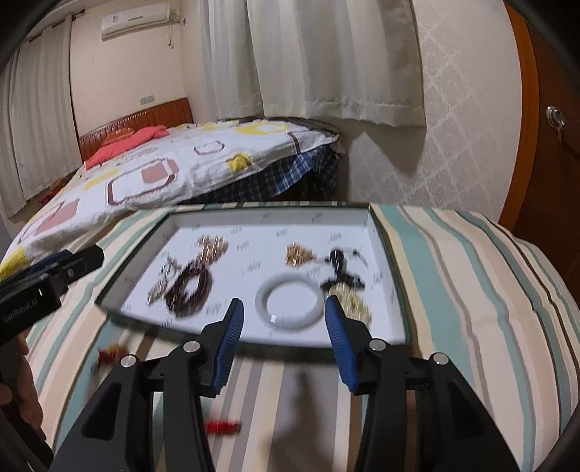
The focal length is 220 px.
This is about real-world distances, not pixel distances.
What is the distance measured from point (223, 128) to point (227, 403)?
4.200 feet

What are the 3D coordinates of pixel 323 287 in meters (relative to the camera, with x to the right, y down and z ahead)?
(0.043, 0.040, 0.226)

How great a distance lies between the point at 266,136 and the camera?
31.29 inches

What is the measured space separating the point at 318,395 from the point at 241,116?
1366mm

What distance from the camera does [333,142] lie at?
2.682ft

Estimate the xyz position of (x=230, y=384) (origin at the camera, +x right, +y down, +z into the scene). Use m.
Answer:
(-0.045, 0.114, 0.159)

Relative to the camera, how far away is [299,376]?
16.2 cm

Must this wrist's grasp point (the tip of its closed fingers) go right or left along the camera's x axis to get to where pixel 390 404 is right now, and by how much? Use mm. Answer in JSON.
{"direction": "right", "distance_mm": 29}

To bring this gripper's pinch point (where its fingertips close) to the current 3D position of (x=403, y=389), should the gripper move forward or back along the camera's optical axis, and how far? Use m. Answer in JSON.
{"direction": "back", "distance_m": 0.079}

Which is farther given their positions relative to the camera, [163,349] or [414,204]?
[414,204]

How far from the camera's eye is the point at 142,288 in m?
0.253

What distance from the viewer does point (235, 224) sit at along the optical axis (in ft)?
1.136

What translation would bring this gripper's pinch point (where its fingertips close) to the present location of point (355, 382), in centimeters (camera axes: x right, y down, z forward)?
(2.3, 0.7, -6.9)

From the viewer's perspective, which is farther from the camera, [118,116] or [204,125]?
[118,116]

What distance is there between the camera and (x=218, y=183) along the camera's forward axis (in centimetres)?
66.5

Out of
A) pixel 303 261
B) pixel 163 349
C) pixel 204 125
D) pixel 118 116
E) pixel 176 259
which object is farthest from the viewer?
pixel 118 116

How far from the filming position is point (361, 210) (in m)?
0.302

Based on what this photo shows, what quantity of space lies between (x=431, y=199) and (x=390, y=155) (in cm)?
22.6

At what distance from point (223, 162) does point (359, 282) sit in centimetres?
62.3

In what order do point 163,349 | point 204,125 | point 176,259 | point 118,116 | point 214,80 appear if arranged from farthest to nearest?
point 118,116 → point 204,125 → point 214,80 → point 176,259 → point 163,349

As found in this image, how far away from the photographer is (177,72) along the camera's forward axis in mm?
1803

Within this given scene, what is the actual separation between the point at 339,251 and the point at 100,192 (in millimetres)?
769

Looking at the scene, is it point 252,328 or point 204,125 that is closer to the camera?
point 252,328

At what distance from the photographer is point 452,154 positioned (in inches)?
20.41

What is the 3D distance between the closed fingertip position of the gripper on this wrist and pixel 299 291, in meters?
0.107

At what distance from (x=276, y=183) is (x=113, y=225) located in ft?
1.879

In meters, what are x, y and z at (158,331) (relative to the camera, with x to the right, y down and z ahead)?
(-0.125, 0.083, 0.187)
